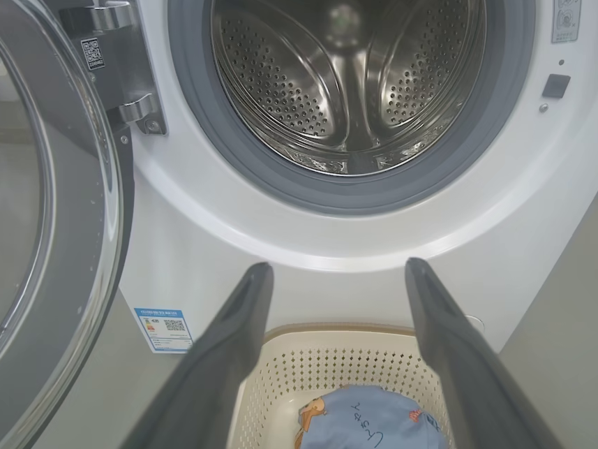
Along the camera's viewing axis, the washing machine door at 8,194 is 237 mm out.
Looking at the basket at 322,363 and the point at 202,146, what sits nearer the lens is the point at 202,146.
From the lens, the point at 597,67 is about 287 mm away.
